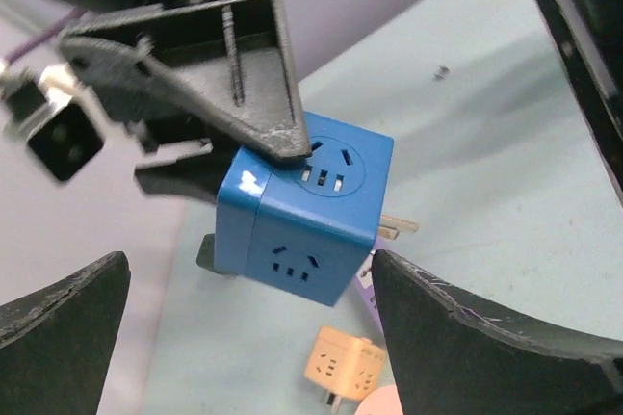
1. Checking alignment with the small orange socket cube at pixel (341, 360): does the arm go left or right?
A: right
B: left
A: right
2. How far forward until the jaws are level with the small orange socket cube at pixel (341, 360)?
A: 31 mm
B: 62 mm
B: 62 mm
